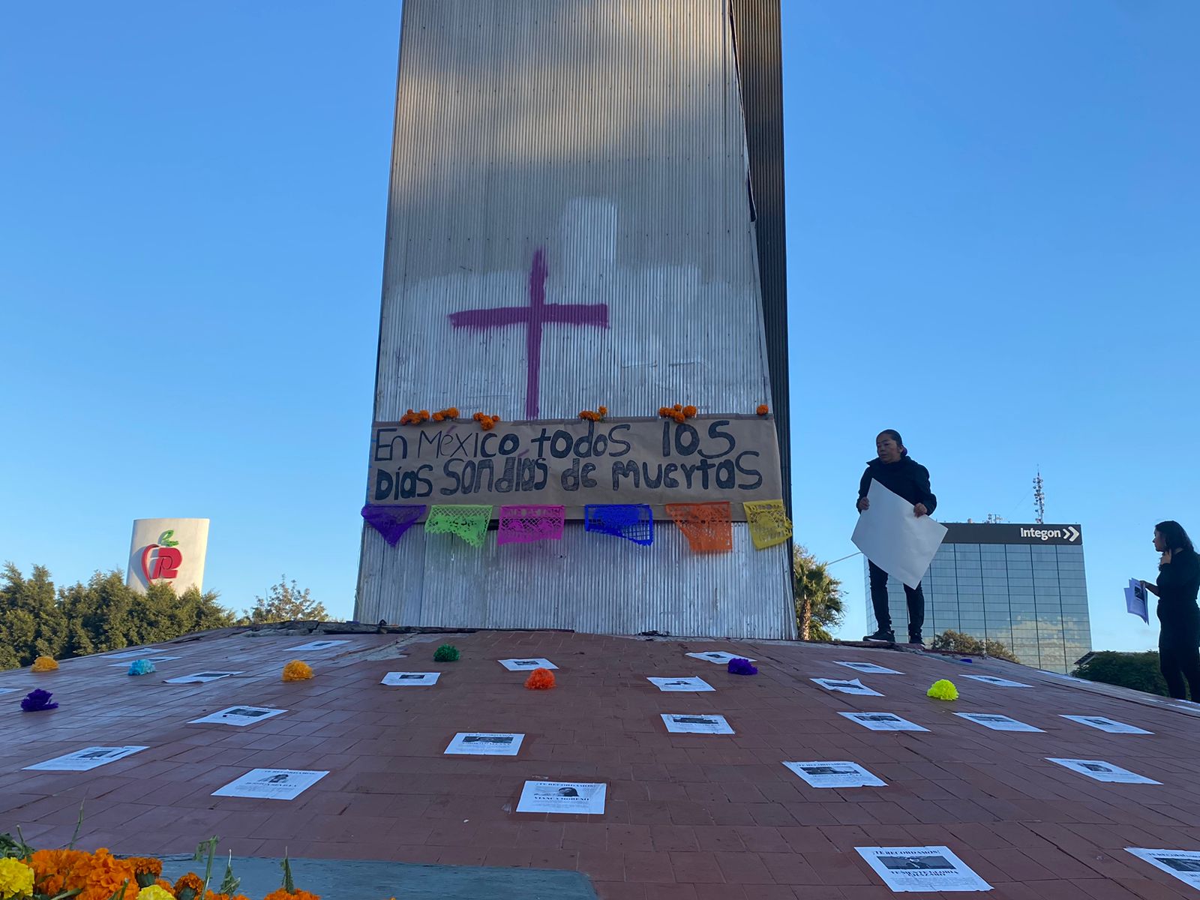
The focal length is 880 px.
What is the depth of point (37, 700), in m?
6.03
